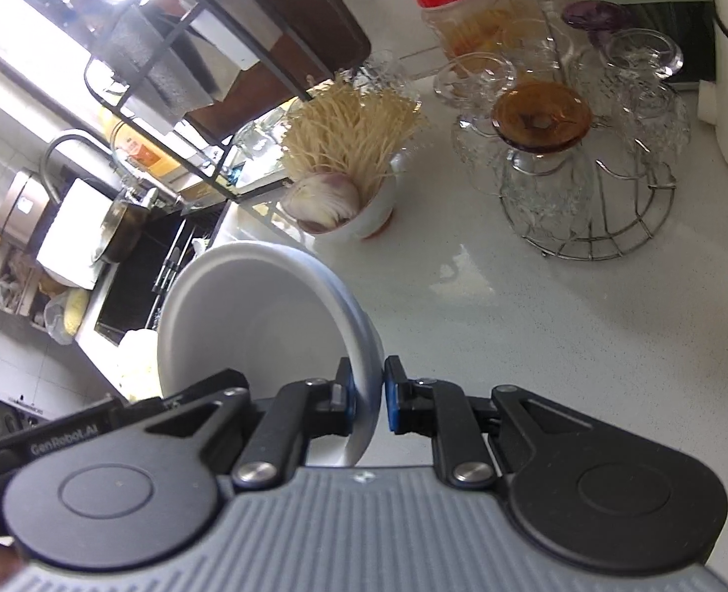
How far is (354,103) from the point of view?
34.2 centimetres

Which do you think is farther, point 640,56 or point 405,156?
point 405,156

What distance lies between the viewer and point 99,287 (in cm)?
112.4

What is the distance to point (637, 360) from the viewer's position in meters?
0.210

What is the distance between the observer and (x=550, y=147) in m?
0.167

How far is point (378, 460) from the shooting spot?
296mm

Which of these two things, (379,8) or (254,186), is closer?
(379,8)

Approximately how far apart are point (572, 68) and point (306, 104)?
0.884 feet

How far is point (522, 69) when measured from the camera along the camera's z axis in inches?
7.99

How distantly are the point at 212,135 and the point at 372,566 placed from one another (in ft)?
2.293

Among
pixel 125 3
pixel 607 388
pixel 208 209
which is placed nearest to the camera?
pixel 607 388

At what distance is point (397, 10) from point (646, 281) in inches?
16.85

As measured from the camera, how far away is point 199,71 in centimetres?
37.9

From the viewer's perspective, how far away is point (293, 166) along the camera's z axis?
0.384 metres

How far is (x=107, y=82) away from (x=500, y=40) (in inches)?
21.65

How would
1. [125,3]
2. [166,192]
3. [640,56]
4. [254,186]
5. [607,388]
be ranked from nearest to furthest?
1. [640,56]
2. [607,388]
3. [125,3]
4. [254,186]
5. [166,192]

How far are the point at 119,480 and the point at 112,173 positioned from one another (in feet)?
5.002

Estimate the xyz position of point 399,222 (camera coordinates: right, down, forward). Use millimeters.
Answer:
(39, -79, 393)

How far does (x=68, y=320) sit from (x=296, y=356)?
1469mm

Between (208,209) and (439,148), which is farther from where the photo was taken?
(208,209)

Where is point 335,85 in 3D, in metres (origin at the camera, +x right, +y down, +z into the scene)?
(-0.031, -0.225, 0.351)

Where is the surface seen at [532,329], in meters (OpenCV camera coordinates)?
(0.132, 0.027, 0.268)

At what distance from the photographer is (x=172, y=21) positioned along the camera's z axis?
31.1 centimetres
